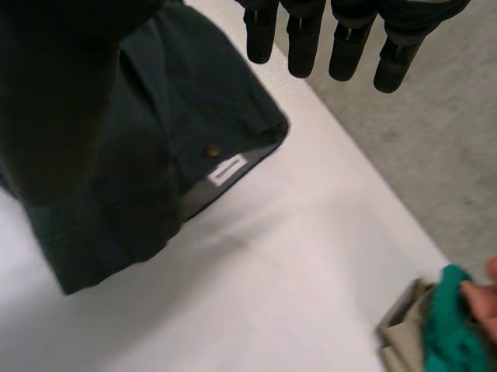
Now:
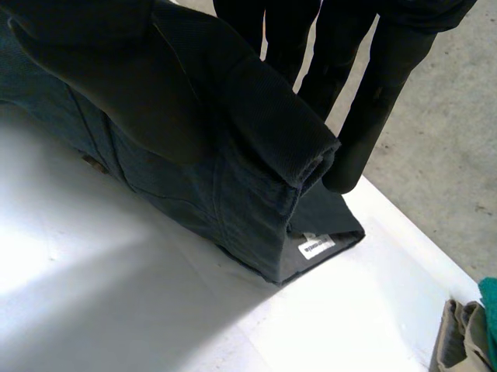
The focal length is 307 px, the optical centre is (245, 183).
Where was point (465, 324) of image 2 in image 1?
[419, 298]
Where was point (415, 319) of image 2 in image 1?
[376, 289]
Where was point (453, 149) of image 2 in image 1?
[454, 144]
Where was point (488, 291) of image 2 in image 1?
[447, 276]
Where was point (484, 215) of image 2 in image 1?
[472, 209]
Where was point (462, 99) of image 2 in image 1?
[472, 97]
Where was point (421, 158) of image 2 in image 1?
[423, 148]
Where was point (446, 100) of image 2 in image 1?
[456, 95]
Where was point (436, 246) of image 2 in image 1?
[421, 232]
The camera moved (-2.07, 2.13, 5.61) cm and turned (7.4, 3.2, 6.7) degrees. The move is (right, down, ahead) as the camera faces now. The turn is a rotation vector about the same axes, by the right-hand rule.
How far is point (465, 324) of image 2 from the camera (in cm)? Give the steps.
In image 1: (419, 298)
Lens distortion: small
With the camera's turn undone = (419, 298) rotated by (-7.4, -3.2, -6.7) degrees = (420, 320)
Shift in x = 420 - 465 = -45 px
Pixels from centre = 420 - 245 = 175 px
Depth = (focal length × move right - pixels from centre × move ahead) / shift = (307 × (-2.07) - 175 × 5.61) / (-45) = (-635.49 - 981.75) / (-45) = -1617.24 / (-45) = 35.9 cm
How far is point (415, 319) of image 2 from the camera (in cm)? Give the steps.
In image 1: (376, 289)
Lens distortion: small
With the camera's turn undone = (376, 289) rotated by (-7.4, -3.2, -6.7) degrees = (376, 317)
Shift in x = 376 - 415 = -39 px
Pixels from centre = 376 - 245 = 131 px
Depth = (focal length × move right - pixels from centre × move ahead) / shift = (307 × (-2.07) - 131 × 5.61) / (-39) = (-635.49 - 734.91) / (-39) = -1370.4 / (-39) = 35.1 cm
